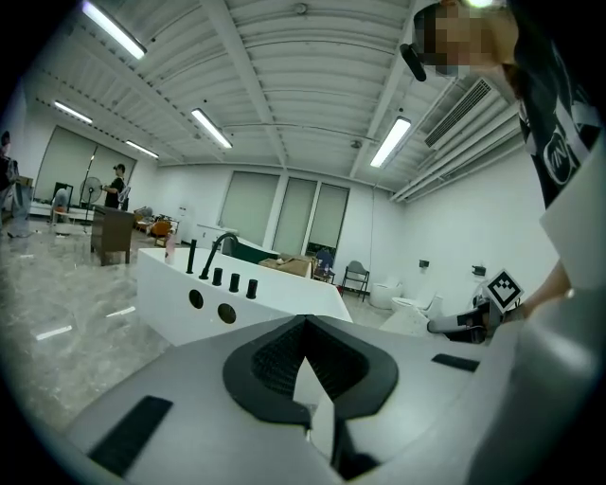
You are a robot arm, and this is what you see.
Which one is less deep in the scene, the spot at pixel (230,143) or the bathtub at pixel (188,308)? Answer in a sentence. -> Looking at the spot at pixel (230,143) and the bathtub at pixel (188,308), what sits nearer the lens is the bathtub at pixel (188,308).
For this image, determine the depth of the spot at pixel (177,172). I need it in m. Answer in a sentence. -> Along the camera's viewing axis, the spot at pixel (177,172) is 4.062 m out.
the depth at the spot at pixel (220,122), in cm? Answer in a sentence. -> Measured from the camera, the spot at pixel (220,122) is 221.9 cm away.
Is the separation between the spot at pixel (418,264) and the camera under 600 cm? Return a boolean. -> true
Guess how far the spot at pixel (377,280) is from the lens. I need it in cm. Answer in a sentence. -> From the lens, the spot at pixel (377,280) is about 336.7 cm away.
